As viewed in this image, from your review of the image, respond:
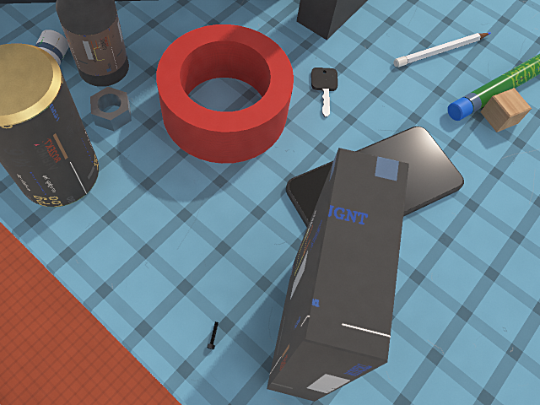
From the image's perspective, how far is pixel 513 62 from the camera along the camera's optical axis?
0.519 m

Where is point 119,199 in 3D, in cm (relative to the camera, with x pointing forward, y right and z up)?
(41.2, -12.5, 0.2)

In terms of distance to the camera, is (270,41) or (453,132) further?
(453,132)

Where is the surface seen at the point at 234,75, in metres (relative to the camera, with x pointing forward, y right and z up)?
(0.475, -0.034, 0.120)

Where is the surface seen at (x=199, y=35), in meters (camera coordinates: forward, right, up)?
(0.436, -0.062, 0.146)

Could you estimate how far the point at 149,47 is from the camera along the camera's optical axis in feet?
1.598

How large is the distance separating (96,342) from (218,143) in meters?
0.938

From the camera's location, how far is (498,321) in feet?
1.299

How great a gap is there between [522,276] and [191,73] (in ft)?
1.067

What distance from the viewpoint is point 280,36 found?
50.8 cm

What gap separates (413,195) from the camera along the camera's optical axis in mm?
429

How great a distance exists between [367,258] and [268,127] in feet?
0.701

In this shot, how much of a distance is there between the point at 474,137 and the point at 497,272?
0.129 meters

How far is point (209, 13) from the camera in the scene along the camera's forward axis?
514 millimetres

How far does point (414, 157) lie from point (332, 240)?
25.0cm

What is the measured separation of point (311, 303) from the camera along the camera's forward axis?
0.210 meters

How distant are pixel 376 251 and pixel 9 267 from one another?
1244 millimetres

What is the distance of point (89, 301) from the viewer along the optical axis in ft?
1.221

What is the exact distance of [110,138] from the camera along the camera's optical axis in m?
0.437
